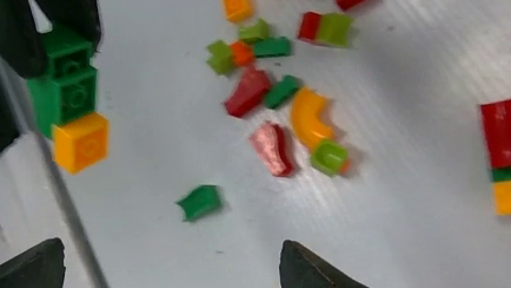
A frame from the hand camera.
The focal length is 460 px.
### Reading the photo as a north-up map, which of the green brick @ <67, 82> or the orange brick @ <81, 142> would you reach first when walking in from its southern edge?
The orange brick.

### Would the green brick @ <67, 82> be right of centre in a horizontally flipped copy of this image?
Yes.

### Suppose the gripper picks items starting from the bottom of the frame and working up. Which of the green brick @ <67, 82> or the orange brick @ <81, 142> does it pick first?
The orange brick.

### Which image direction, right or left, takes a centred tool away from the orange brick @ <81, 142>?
Right.

